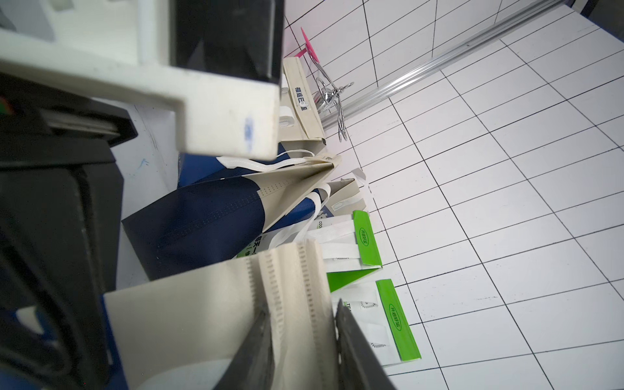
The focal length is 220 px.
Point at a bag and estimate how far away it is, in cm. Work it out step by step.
Position in the image: (191, 230)
Endpoints: (227, 177), (247, 243)
Apparent size = √((247 - 227)² + (243 - 177)²) = 69 px
Real size ≈ 7.2 cm
Depth = focal length × real size / apparent size = 220 × 7.2 / 69 = 23.0 cm
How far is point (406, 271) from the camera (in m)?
0.53
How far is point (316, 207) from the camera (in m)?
0.24
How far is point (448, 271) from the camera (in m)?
0.49
